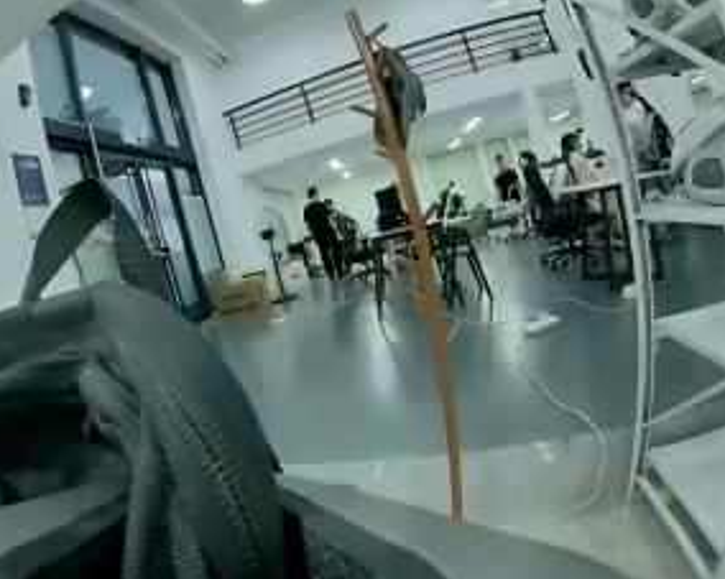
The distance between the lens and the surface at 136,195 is 4.0 meters.
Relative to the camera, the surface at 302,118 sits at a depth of 6.3 meters.
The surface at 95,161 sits 3.3 meters from the camera.
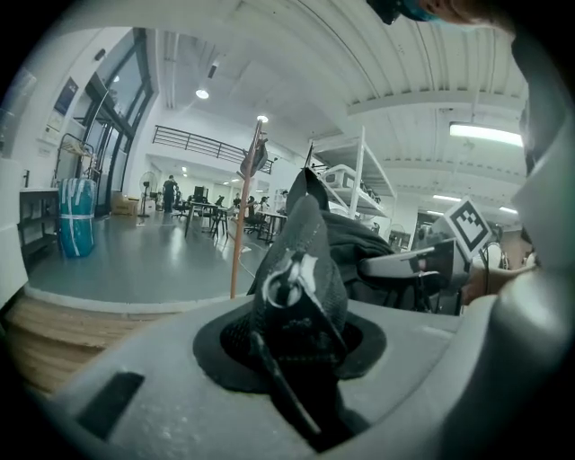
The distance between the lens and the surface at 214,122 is 4.6 meters.
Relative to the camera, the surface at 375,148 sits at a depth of 2.3 meters.
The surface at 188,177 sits 4.8 meters from the camera.
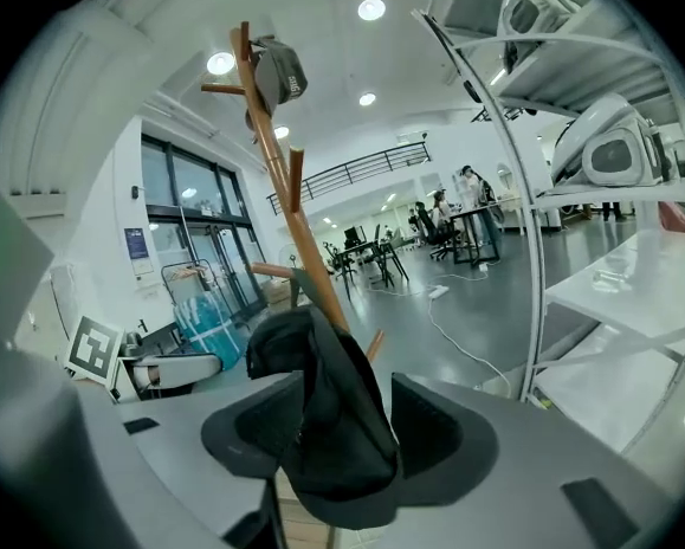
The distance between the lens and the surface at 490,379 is 0.6 meters.
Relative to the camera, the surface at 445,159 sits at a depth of 4.3 meters.
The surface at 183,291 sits 2.3 meters from the camera.
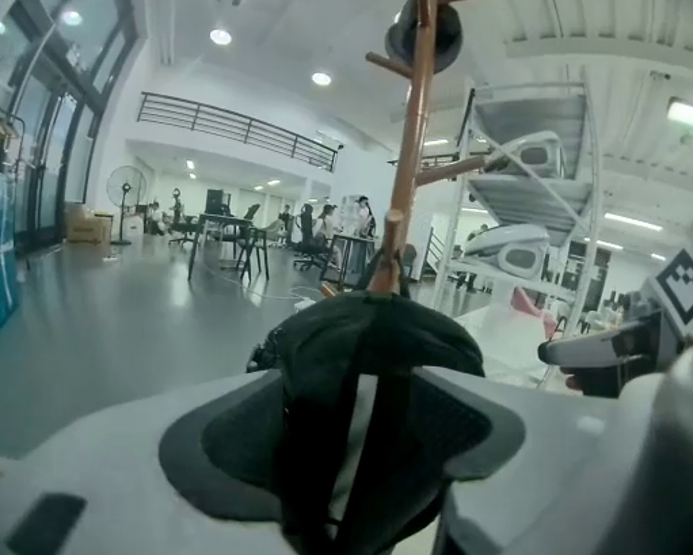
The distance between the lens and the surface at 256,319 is 1.6 meters.
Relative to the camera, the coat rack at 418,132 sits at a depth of 0.2 meters.
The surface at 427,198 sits 4.4 meters from the camera.
